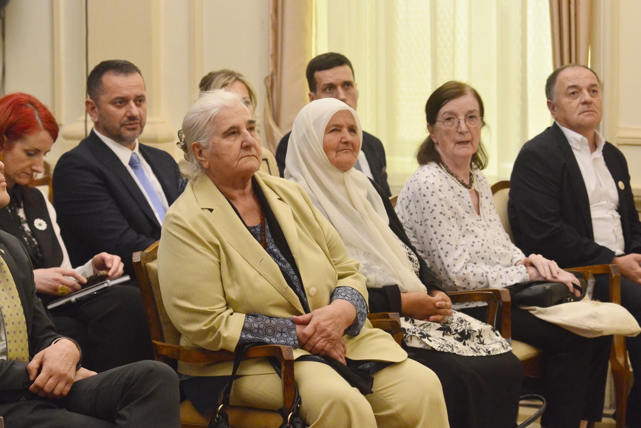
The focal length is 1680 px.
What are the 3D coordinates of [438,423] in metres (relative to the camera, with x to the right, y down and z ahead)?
(0.33, 0.59, 4.71)

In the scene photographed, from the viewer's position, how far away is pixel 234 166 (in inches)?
196

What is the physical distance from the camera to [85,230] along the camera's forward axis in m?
6.23

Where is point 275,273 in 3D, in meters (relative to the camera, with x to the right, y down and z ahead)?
(-0.13, 0.17, 4.81)

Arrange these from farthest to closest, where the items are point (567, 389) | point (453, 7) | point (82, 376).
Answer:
point (453, 7) > point (567, 389) > point (82, 376)

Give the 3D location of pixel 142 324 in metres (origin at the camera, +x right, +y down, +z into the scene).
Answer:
(-0.59, 0.37, 5.56)

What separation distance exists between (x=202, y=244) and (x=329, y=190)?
1167mm

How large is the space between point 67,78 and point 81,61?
0.13m

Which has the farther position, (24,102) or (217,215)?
(24,102)

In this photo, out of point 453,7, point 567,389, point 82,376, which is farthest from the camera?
point 453,7

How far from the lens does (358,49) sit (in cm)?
926

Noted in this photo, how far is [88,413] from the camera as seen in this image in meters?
4.17

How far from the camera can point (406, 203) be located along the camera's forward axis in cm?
653

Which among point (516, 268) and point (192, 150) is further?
point (516, 268)

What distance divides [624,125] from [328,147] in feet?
9.56

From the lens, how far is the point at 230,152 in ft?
16.3

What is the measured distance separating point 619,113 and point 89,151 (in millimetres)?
3040

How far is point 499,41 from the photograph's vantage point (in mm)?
8760

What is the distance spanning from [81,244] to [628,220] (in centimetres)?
256

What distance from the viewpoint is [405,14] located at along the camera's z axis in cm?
905

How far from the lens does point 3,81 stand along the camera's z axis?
9.37m

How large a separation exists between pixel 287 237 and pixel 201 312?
0.51 meters

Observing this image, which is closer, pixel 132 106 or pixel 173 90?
pixel 132 106
